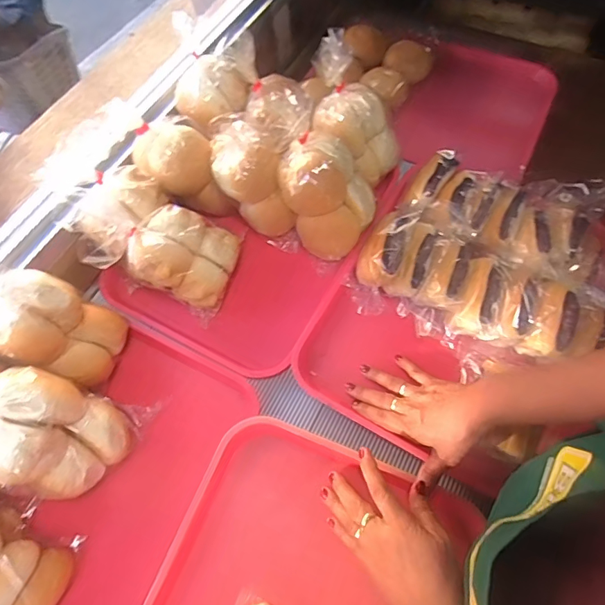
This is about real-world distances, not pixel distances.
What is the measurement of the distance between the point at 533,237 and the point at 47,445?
0.58 meters

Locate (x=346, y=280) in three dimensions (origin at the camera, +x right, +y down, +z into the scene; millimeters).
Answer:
(59, -30, 597)

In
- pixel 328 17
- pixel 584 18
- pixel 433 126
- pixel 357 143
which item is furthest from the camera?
pixel 328 17

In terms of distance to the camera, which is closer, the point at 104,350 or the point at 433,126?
the point at 104,350

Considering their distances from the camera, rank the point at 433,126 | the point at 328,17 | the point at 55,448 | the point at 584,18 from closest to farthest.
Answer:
the point at 55,448
the point at 433,126
the point at 584,18
the point at 328,17

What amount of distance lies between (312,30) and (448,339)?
1.00 metres

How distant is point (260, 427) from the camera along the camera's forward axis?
510 mm

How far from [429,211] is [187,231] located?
1.001 ft

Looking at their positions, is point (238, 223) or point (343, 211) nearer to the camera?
point (343, 211)

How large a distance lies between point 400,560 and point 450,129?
0.66 metres

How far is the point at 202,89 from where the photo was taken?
1.966 ft

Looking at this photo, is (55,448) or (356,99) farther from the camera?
(356,99)

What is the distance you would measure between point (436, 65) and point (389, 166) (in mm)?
266

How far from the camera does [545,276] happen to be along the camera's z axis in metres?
0.54

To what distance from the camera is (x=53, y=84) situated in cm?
102.1

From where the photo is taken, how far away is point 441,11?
1.00 m

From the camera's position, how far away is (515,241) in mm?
556

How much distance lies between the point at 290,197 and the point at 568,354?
37.7 cm

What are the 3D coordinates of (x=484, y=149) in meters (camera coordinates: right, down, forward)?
(0.311, -0.261, 0.748)

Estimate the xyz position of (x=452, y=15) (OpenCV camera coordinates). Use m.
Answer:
(0.344, -0.655, 1.000)

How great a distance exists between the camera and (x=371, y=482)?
43.7cm

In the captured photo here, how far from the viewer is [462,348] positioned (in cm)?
55.2

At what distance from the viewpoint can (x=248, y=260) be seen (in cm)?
64.2
